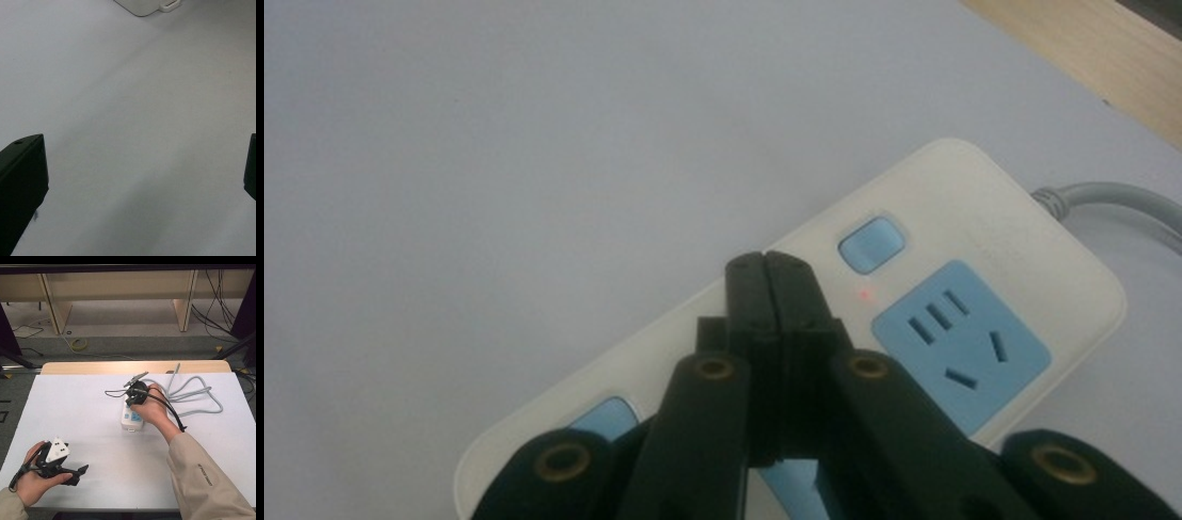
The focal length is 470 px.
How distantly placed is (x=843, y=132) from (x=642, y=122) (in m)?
0.077

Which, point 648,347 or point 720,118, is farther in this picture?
point 720,118

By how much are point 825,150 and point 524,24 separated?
135 millimetres

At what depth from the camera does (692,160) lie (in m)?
0.172

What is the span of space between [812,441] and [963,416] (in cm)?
5.2

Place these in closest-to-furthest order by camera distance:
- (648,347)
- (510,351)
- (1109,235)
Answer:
1. (648,347)
2. (510,351)
3. (1109,235)

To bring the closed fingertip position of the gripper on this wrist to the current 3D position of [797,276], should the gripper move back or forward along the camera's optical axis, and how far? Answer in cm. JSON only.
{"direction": "back", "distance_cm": 1.9}

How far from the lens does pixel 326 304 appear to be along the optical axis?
14.5 centimetres

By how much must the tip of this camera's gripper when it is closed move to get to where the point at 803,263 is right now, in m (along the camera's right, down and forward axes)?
(0.012, -0.006, 0.005)

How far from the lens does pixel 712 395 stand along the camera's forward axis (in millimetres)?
65

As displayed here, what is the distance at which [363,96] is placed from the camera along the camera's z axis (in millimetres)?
176

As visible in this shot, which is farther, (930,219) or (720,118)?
(720,118)

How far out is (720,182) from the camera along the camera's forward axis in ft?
0.555

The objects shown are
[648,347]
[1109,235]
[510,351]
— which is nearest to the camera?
[648,347]

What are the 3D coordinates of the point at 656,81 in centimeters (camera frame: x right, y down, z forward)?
(-2.6, -7.1, 18.6)

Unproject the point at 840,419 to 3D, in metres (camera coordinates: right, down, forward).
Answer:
(0.017, 0.023, 0.067)

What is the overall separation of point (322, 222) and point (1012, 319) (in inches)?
8.38

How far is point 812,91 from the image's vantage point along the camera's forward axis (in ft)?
0.616

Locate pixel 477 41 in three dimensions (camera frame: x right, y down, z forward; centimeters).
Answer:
(-9.9, -8.8, 18.9)

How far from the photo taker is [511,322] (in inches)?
5.73

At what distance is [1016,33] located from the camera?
22.8 cm

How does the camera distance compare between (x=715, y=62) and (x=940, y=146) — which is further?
(x=715, y=62)

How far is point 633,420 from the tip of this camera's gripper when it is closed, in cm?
4.2

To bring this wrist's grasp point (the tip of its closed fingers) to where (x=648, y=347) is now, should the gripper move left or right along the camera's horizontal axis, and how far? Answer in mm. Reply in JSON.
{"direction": "left", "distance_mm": 27}

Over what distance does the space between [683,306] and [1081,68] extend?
0.757ft

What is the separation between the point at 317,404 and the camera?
13.3 cm
